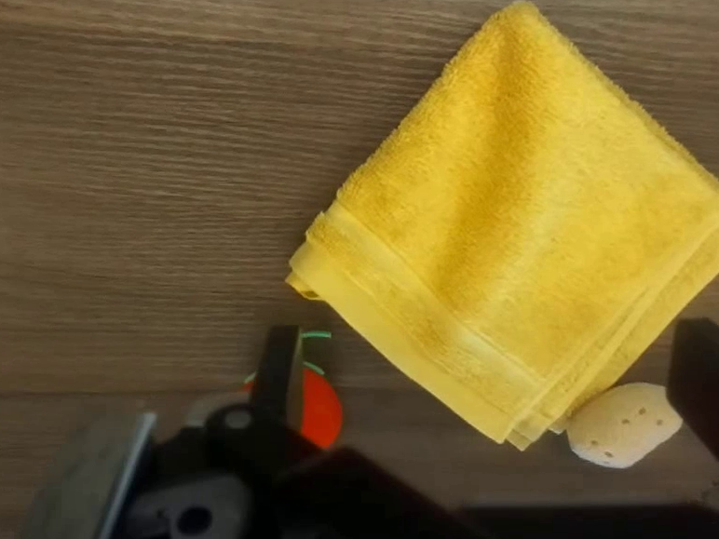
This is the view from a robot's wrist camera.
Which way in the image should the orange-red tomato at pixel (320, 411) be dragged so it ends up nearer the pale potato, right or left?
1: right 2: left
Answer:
1: right
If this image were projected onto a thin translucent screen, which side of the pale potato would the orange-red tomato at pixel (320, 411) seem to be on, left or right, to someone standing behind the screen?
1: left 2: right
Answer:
2: right
